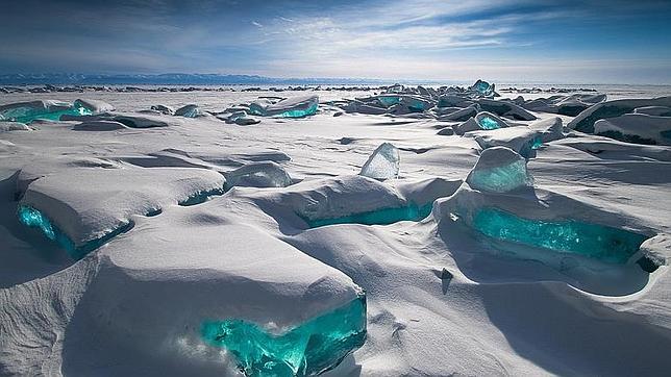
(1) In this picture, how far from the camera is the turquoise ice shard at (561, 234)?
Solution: Looks like 2.74m.
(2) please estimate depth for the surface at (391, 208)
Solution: It's about 3.20m away.
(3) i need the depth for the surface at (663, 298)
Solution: Its depth is about 2.10m.
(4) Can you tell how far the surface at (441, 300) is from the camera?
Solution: Somewhere near 2.28m.
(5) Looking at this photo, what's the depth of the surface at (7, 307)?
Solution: Estimated at 2.04m.
